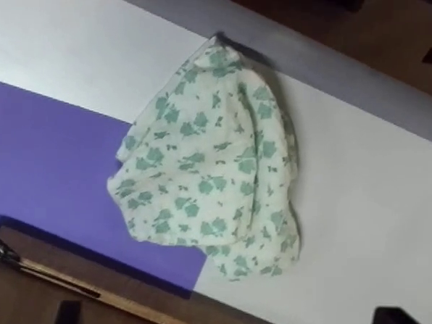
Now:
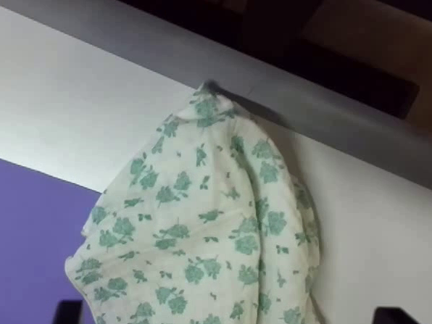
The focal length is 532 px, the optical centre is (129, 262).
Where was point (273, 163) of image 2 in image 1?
[269, 104]
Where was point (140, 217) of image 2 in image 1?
[168, 147]
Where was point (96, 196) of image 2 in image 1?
[127, 126]
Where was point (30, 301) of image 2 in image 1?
[73, 210]
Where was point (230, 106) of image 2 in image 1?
[236, 57]
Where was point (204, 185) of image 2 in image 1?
[218, 124]
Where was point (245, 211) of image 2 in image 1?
[247, 142]
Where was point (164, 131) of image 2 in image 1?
[184, 76]
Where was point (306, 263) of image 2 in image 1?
[289, 178]
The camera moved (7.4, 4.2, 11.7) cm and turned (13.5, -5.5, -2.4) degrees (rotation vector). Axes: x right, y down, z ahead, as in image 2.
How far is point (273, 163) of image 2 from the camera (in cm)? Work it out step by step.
In image 1: (269, 104)
Lens distortion: small
Corrected for the turn = (269, 104) rotated by (-13.5, 5.5, 2.4) degrees = (322, 238)
Shift in y = 238 - 163 = 75 px
Pixels from centre = 238 - 262 = -24 px
Depth = (focal length * move down - pixels from centre * move ahead) / shift = (532 * 4.2 - (-24) * 11.7) / 75 = (2234.4 - (-280.8)) / 75 = 2515.2 / 75 = 33.5 cm
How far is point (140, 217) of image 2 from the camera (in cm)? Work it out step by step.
In image 1: (168, 147)
Lens distortion: small
Corrected for the turn = (168, 147) rotated by (-13.5, 5.5, 2.4) degrees = (221, 276)
Shift in x = 221 - 140 = 81 px
Pixels from centre = 221 - 129 = 92 px
Depth = (focal length * move right - pixels from centre * move ahead) / shift = (532 * 7.4 - 92 * 11.7) / 81 = (3936.8 - 1076.4) / 81 = 2860.4 / 81 = 35.3 cm
